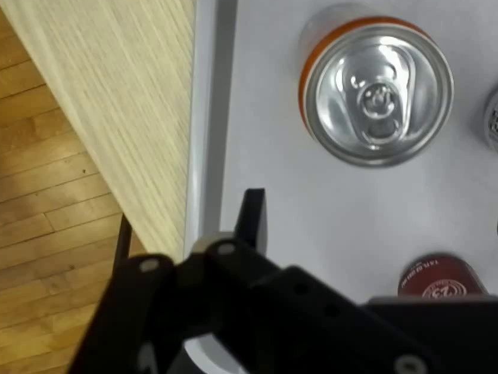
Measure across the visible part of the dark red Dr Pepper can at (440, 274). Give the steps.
Actual size ≈ 4.8 cm
Edge pixels: (400, 277), (475, 273)
Apparent size = √((475 - 400)² + (277 - 273)²) = 75 px
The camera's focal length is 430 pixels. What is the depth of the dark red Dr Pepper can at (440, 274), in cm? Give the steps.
Distance from the camera = focal length · actual size / apparent size = 430 · 4.8 / 75 = 27.5 cm
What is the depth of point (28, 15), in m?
0.246
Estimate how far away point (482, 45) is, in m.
0.251
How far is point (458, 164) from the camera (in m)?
0.278
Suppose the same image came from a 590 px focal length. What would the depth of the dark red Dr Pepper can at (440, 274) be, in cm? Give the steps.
Distance from the camera = focal length · actual size / apparent size = 590 · 4.8 / 75 = 37.8 cm
